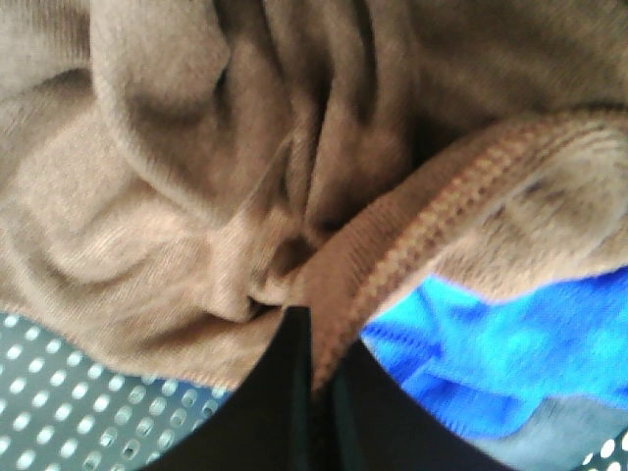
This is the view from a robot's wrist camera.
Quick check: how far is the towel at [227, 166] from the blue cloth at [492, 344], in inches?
4.4

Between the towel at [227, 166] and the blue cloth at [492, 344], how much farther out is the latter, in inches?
1.5

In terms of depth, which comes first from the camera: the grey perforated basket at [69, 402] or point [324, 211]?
point [324, 211]

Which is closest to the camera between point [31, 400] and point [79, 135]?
point [79, 135]

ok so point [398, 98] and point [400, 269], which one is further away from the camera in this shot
point [398, 98]

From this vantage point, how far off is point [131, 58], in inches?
4.4

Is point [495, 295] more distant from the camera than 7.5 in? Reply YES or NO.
NO.

